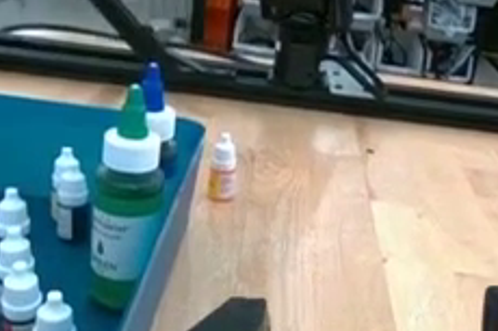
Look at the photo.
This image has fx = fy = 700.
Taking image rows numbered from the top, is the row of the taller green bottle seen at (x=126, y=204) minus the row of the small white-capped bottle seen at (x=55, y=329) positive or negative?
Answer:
negative
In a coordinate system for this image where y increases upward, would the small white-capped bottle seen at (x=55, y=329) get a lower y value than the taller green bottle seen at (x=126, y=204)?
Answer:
yes
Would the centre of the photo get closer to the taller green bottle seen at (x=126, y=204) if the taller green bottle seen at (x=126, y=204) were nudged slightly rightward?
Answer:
yes
